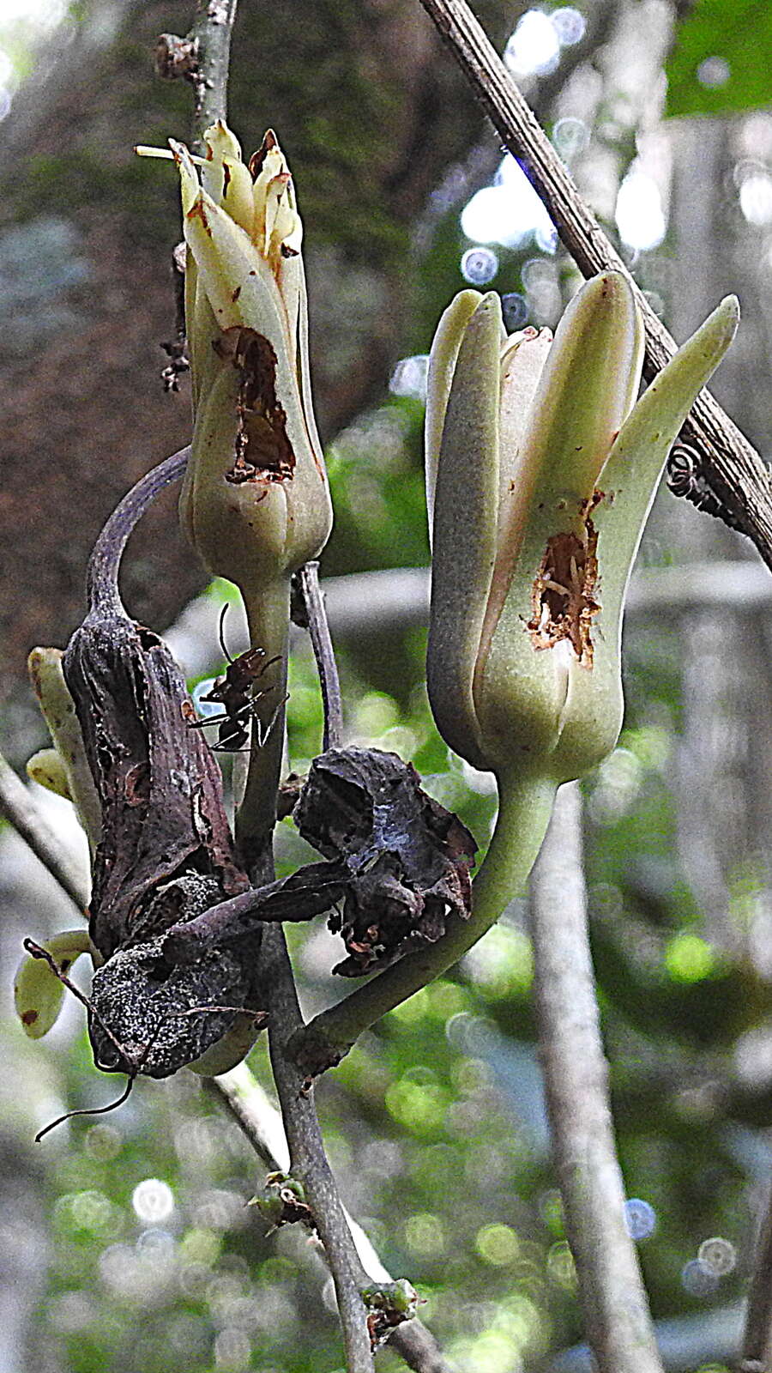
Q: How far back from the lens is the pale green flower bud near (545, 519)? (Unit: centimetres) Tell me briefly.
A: It's 11.8 cm away.
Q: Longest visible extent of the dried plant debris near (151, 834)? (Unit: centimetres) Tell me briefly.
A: Roughly 3.2 cm.
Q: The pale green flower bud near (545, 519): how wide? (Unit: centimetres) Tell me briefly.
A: Just about 1.2 cm.
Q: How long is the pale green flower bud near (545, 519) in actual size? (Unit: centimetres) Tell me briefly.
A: Probably 2.8 cm.
